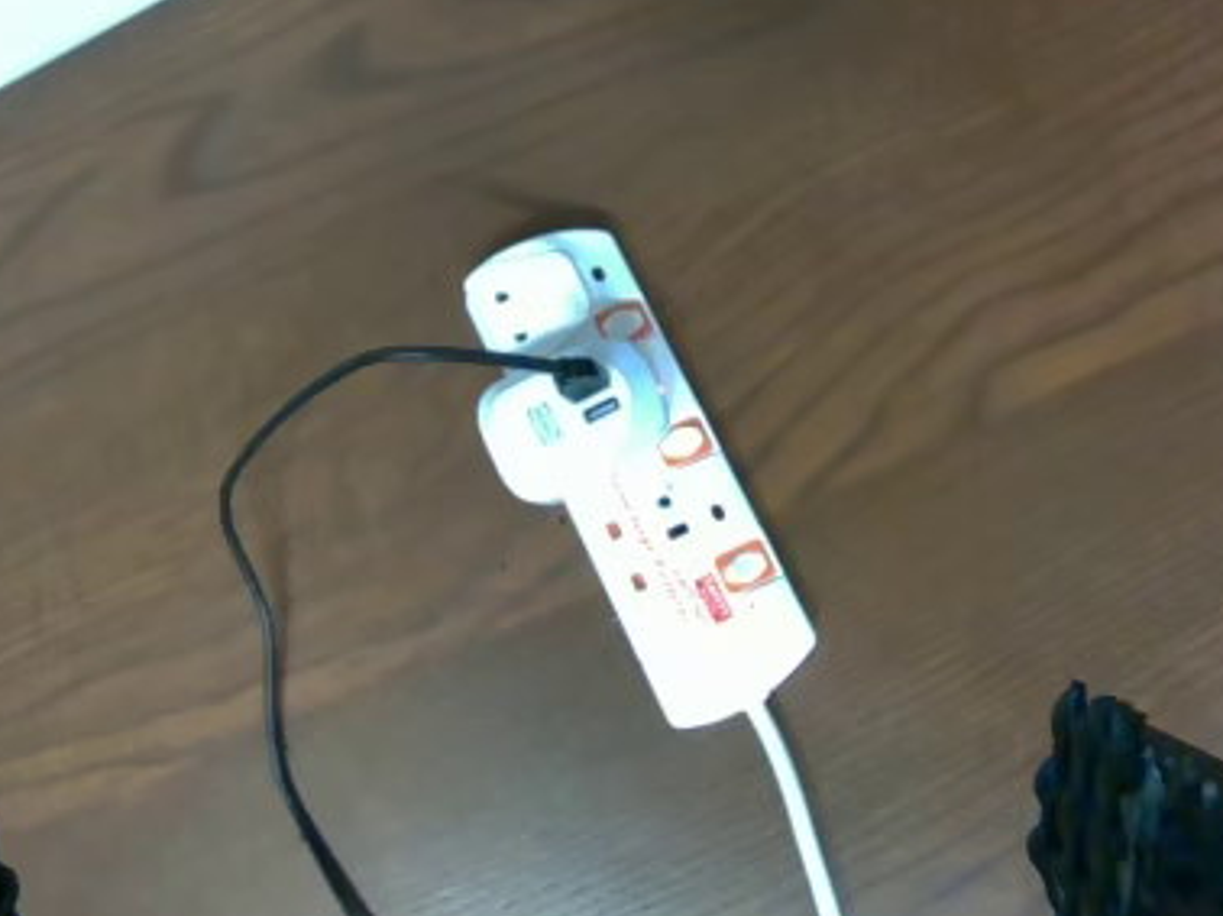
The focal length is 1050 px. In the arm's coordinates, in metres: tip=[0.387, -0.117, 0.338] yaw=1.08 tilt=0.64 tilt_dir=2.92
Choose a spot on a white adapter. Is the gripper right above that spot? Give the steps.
White adapter: pixel (606, 448)
Where the gripper would land: (652, 696)
Offset right in the image ≈ -0.012 m
Offset up in the image ≈ 0.092 m
Image right, in the arm's axes = (cos(yaw), sin(yaw)) = (cos(1.08), sin(1.08)) = (0.471, 0.882)
Image up, in the arm's axes = (-sin(yaw), cos(yaw)) = (-0.882, 0.471)
Move = offset right × image right + offset up × image up = -0.012 × (0.471, 0.882) + 0.092 × (-0.882, 0.471) = (-0.087, 0.033) m
Goal = tip + move = (0.387, -0.117) + (-0.087, 0.033) = (0.300, -0.084) m
Length of the move = √((-0.087)² + 0.033²) = 0.093 m
Lined up (within 0.02 m)? 0.093 ≥ 0.02, so no
